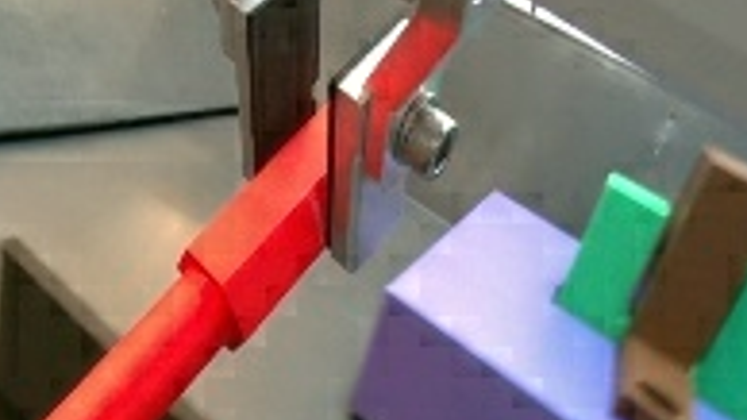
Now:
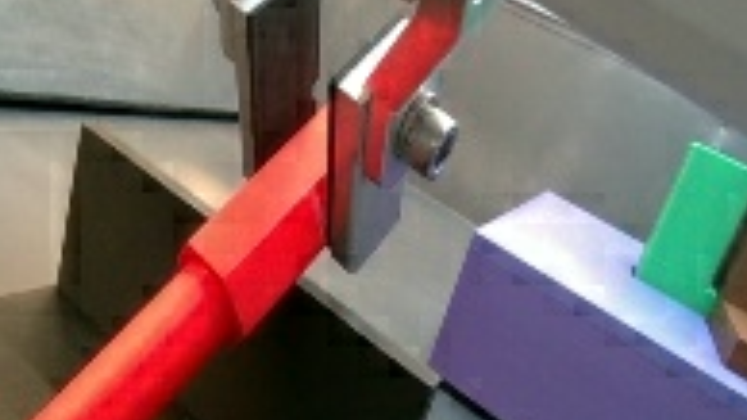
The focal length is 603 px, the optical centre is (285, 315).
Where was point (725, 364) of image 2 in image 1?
[616, 413]
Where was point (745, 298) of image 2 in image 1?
[650, 330]
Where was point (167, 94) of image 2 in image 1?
[121, 105]
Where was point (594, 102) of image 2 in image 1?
[548, 91]
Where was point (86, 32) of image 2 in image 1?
[35, 57]
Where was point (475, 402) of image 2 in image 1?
out of view
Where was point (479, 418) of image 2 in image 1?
out of view
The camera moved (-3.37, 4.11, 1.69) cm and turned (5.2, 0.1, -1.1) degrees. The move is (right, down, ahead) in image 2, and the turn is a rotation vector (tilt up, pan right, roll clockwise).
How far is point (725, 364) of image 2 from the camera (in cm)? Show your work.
Match in image 1: (616, 413)
Lens distortion: small, but non-square pixels can throw off triangulation
Depth by eye ≈ 22.7 cm
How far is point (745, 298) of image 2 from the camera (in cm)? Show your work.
Match in image 1: (650, 330)
Lens distortion: small
Corrected for the turn = (650, 330) rotated by (-5.2, -0.1, 1.1) degrees = (650, 392)
Disparity in x = 650 - 745 = -95 px
Pixels from centre = 650 - 285 = 365 px
Depth = (focal length · move right - pixels from centre · move ahead) / disparity = (603 · (-3.37) - 365 · 1.69) / (-95) = (-2032.11 - 616.85) / (-95) = -2648.96 / (-95) = 27.9 cm
